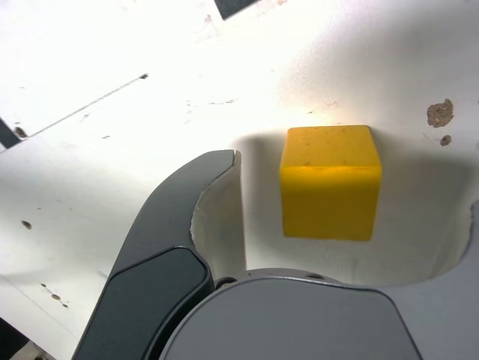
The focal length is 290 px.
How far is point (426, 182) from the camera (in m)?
0.152
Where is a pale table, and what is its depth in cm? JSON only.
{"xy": [81, 202], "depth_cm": 22.6}
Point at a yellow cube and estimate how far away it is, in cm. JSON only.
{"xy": [329, 184], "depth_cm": 10.6}
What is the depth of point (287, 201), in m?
0.113
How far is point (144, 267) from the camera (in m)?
0.071
